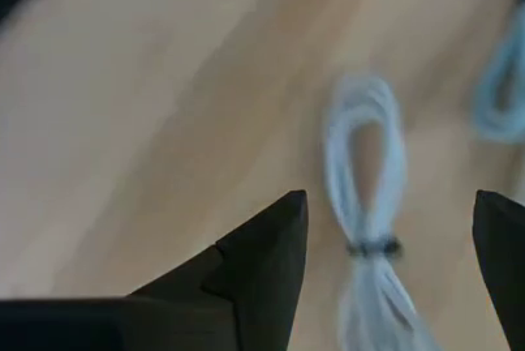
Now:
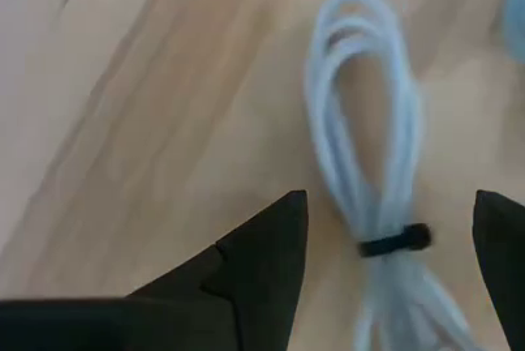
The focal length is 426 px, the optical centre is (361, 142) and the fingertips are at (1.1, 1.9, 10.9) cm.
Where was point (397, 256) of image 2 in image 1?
[376, 258]
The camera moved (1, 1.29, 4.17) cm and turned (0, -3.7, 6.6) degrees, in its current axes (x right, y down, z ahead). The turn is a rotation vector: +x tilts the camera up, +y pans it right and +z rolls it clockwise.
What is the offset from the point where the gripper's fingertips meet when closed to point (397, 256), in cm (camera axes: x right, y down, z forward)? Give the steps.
Match in image 1: (376, 258)
Lens distortion: small
Without the rotation = (376, 258) rotated by (0, 3.7, -6.6) degrees = (417, 255)
Shift in x = 417 - 397 = 20 px
Pixels from centre = 417 - 361 = 56 px
Depth = (focal length * move right - pixels from centre * move ahead) / shift = (426 * 1 - 56 * 4.17) / 20 = (426 - 233.52) / 20 = 192.48 / 20 = 9.6 cm
Right of the camera = (x - centre x) * depth / focal length = (397 - 361) * 9.6 / 426 = 0.8 cm
Down from the camera = (y - centre y) * depth / focal length = (256 - 142) * 9.6 / 426 = 2.6 cm
Offset = (right, down, depth) - fingertips = (0.8, 2.6, 9.6) - (1.1, 1.9, 10.9) = (-0.3, 0.7, -1.3) cm
Between the fingers? yes
